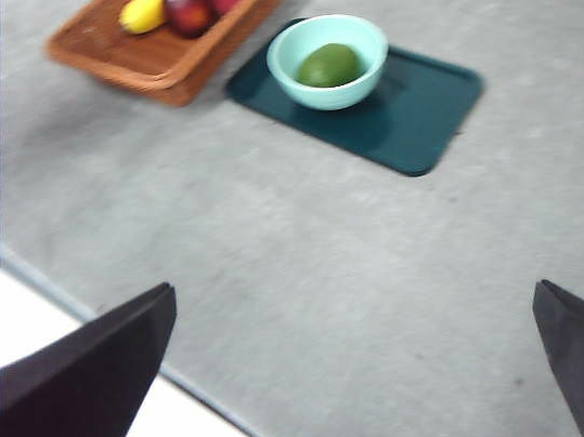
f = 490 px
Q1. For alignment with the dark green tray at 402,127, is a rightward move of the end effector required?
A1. Yes.

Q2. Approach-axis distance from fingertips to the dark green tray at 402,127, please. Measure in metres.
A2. Around 0.400 m.

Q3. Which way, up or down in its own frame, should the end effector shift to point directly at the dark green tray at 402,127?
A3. Down.

